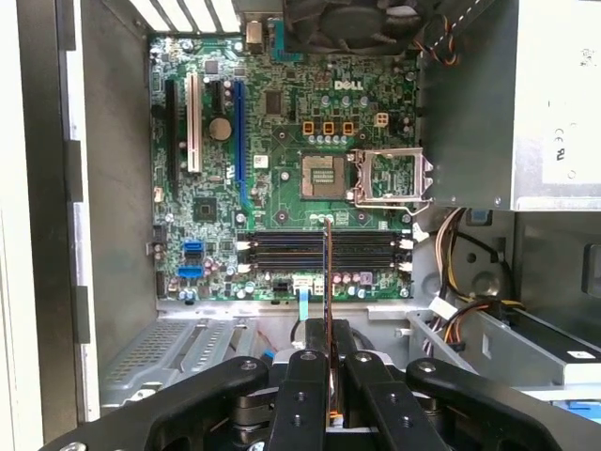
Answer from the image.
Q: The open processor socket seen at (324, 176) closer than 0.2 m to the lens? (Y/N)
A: N
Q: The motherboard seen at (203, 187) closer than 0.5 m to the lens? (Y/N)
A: Y
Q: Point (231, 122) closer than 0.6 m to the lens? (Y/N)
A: Y
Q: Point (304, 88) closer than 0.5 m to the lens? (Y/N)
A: Y
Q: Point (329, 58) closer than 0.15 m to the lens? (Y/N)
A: N
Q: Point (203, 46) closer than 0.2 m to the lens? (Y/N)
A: N
